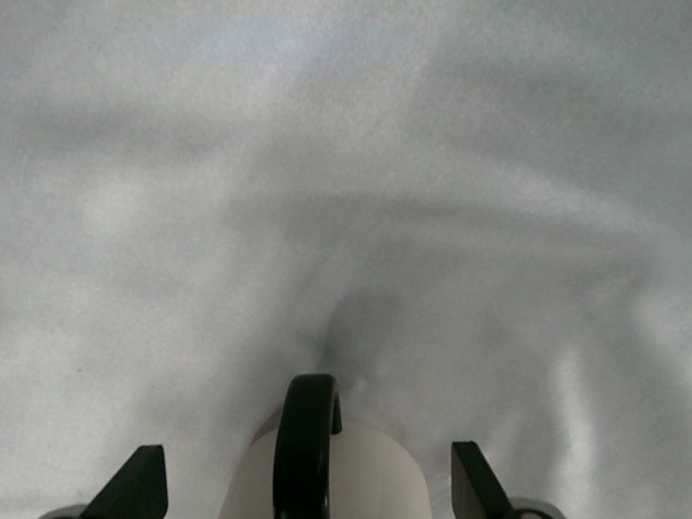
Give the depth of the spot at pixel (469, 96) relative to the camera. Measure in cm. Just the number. 17.1
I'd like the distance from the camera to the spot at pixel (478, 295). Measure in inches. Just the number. 7.7
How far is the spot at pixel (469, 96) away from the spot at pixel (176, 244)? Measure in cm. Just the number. 12.4
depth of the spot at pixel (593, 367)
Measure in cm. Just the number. 20.3
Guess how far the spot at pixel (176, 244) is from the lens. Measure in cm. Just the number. 19.5
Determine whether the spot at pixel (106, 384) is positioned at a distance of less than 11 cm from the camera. no
